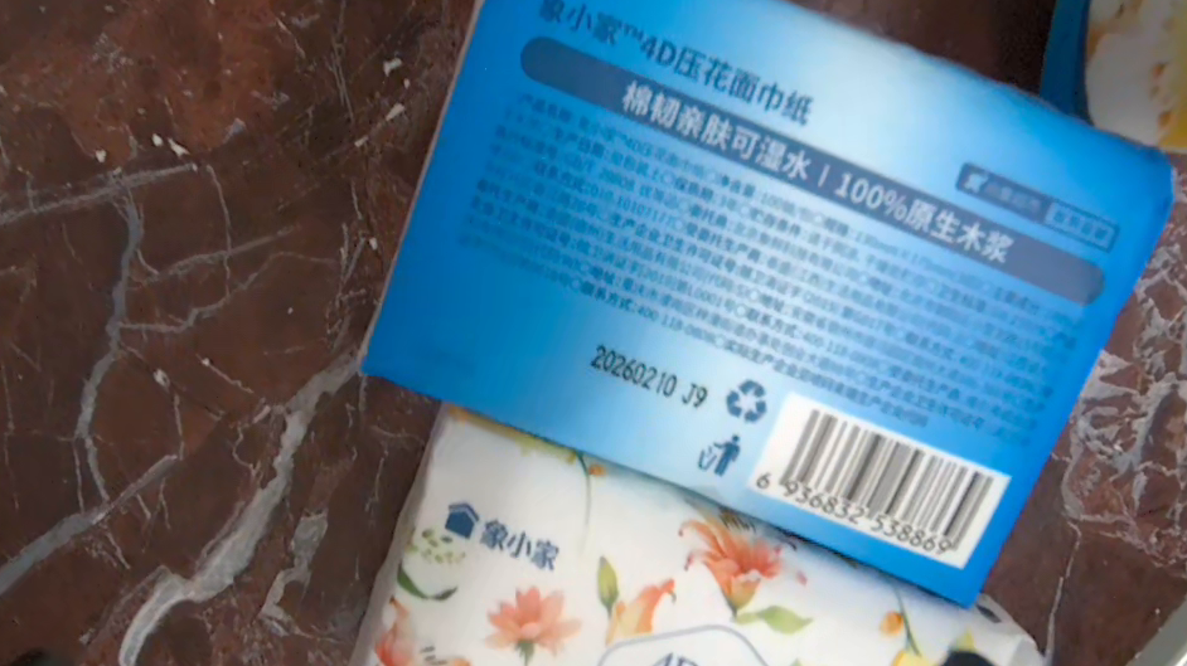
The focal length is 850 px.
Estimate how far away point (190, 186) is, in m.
0.23
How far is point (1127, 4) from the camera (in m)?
0.18
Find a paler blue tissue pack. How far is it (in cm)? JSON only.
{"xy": [771, 259], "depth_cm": 15.3}
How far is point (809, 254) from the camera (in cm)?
15.3
